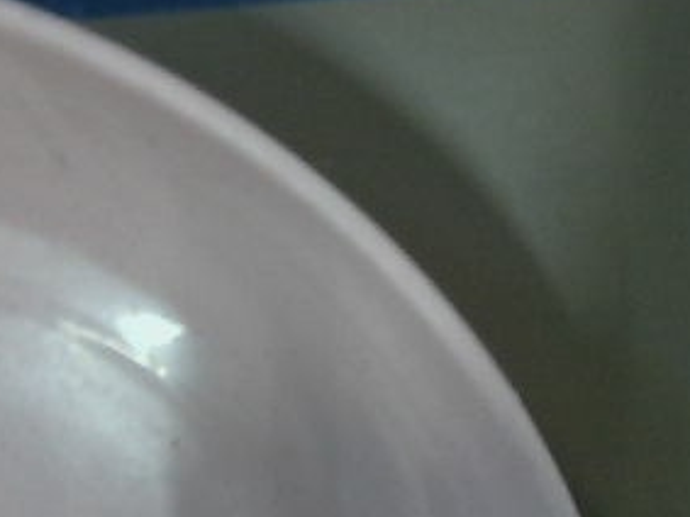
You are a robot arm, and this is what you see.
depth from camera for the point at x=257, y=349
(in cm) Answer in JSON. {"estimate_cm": 15.4}
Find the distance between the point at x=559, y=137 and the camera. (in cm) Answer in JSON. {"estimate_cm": 14.6}
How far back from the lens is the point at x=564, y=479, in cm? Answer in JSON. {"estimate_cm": 15.6}
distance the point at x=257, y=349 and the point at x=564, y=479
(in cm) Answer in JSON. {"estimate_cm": 4.7}
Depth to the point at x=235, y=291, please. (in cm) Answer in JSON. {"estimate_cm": 15.1}
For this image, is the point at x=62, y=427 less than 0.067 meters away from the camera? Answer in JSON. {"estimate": false}
